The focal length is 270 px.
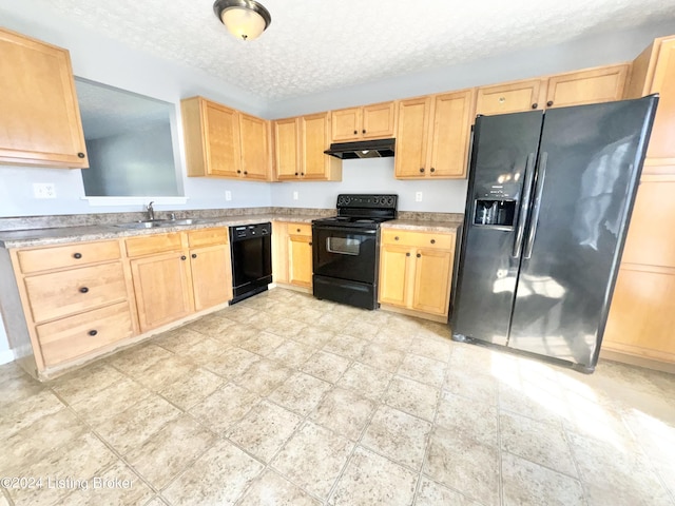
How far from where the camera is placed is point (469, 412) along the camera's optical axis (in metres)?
1.54

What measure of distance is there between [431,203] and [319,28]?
1.90 meters

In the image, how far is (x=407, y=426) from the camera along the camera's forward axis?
1.44 m

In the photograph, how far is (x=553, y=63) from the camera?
234 cm

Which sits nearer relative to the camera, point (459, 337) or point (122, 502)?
point (122, 502)

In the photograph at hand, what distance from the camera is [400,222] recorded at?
107 inches

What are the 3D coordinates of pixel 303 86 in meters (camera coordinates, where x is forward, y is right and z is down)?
(3.27, -0.42, -2.02)

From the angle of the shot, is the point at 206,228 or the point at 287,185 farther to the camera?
the point at 287,185

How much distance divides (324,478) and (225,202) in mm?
3089

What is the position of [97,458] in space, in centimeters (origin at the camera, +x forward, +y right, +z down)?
(124, -111, 95)

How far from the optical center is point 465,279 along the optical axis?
219cm

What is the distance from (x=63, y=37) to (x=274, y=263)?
262 cm

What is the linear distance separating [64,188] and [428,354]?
315cm

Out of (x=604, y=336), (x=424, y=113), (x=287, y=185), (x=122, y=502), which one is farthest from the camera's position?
(x=287, y=185)

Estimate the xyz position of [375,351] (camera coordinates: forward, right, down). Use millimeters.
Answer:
(2146, 308, 788)

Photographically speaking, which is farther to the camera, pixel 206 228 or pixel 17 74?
pixel 206 228

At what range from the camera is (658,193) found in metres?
1.75

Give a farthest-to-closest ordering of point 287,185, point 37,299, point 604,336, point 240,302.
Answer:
point 287,185 → point 240,302 → point 604,336 → point 37,299

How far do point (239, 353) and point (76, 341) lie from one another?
1.07 m

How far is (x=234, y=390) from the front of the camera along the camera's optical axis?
66.8 inches

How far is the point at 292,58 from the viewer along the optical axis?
8.48 feet

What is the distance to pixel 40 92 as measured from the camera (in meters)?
1.75

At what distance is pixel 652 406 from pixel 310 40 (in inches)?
138
